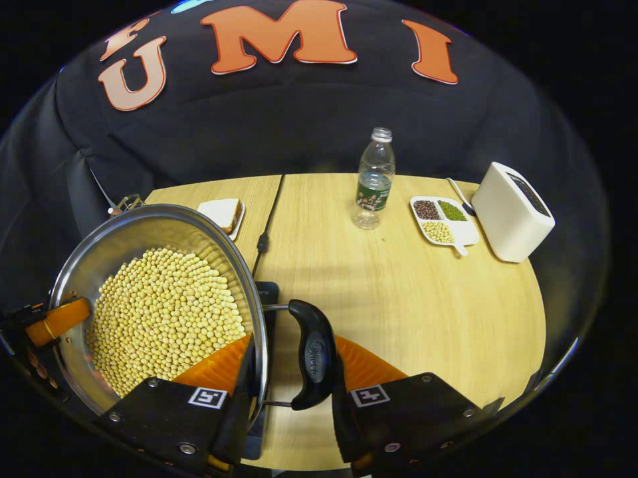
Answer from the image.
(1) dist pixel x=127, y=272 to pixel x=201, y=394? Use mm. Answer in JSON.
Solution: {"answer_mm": 222}
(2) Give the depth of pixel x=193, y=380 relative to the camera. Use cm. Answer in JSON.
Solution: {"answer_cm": 6.7}
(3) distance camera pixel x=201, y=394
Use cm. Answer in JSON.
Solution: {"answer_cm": 5.7}
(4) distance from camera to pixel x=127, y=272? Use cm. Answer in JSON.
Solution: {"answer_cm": 18.2}
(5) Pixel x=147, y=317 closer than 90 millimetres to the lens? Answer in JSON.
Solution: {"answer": false}
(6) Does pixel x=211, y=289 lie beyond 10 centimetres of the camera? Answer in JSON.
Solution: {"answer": true}
